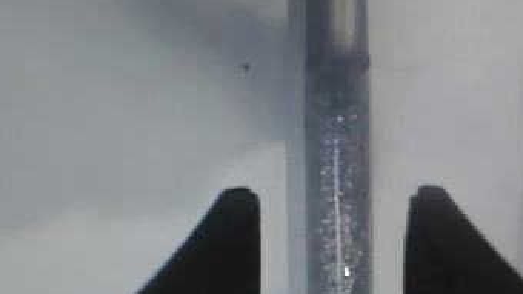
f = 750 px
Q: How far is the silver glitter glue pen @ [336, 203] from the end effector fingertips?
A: Distance is 4.4 centimeters.
